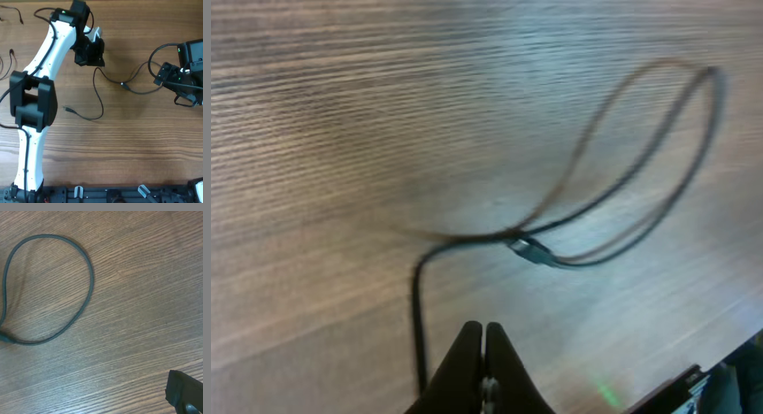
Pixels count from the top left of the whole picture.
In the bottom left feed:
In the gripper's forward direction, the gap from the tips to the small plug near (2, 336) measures 14.6 centimetres.
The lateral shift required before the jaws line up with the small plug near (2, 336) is 11.5 centimetres left.
